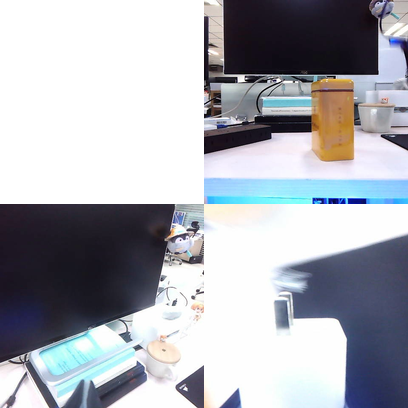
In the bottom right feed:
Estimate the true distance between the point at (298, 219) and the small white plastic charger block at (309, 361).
18.9 centimetres.
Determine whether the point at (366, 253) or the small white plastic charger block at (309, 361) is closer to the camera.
The small white plastic charger block at (309, 361).
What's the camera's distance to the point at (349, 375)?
22.1 centimetres.
